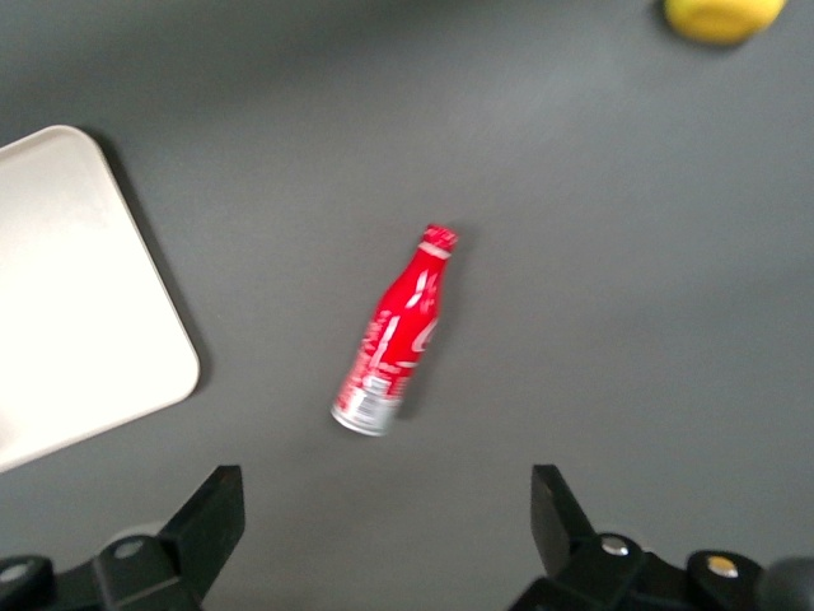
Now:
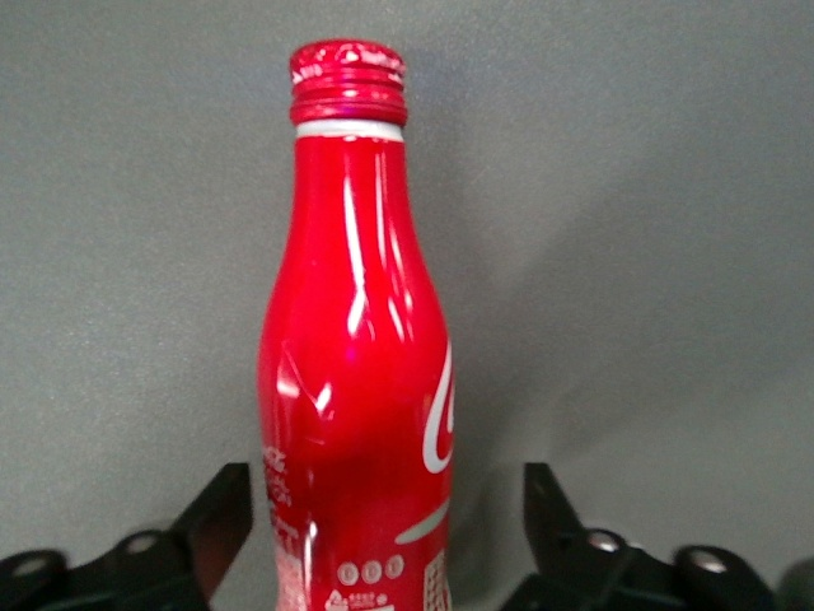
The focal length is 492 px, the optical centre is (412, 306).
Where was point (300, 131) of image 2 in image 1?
[419, 246]
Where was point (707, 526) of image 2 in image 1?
[499, 429]
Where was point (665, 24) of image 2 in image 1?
[545, 254]
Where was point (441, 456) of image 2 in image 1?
[422, 348]
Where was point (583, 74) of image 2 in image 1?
[513, 258]
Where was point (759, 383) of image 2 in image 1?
[535, 385]
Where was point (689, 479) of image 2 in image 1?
[499, 408]
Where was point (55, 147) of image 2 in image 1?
[345, 214]
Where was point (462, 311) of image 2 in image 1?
[445, 316]
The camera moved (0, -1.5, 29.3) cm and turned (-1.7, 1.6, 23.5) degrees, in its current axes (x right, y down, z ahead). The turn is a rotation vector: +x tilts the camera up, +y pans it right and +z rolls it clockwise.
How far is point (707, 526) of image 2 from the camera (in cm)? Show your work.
In image 1: (499, 429)
Lens distortion: small
Without the rotation = (499, 429) rotated by (1.7, -1.6, -23.5) degrees = (523, 372)
Shift in x = 523 - 707 = -184 px
Pixels from centre = 523 - 412 = 111 px
Depth = (focal length * move right - pixels from centre * move ahead) / shift = (492 * 0 - 111 * 29.3) / (-184) = (0 - 3252.3) / (-184) = -3252.3 / (-184) = 17.7 cm
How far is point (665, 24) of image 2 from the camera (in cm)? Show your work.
In image 1: (545, 254)
Lens distortion: small
Without the rotation = (545, 254) rotated by (1.7, -1.6, -23.5) degrees = (497, 194)
Shift in y = 194 - 24 = 170 px
Pixels from centre = 194 - 306 = -112 px
Depth = (focal length * move down - pixels from centre * move ahead) / shift = (492 * (-1.5) - (-112) * 29.3) / 170 = (-738 - (-3281.6)) / 170 = 2543.6 / 170 = 15.0 cm
